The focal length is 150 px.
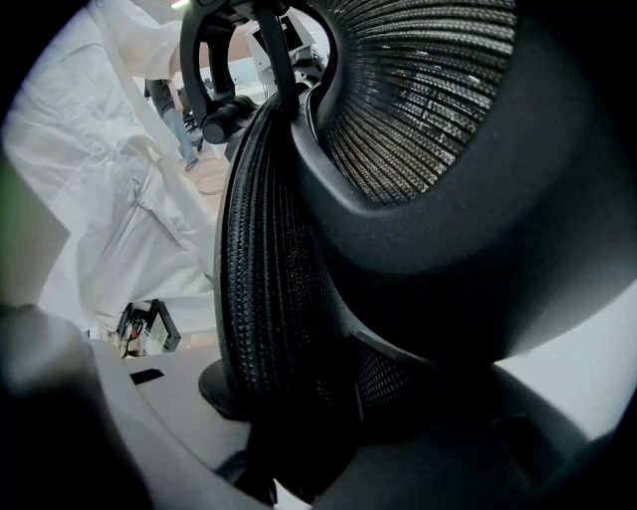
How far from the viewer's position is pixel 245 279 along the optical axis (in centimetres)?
8.8

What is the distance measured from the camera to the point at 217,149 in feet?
5.512
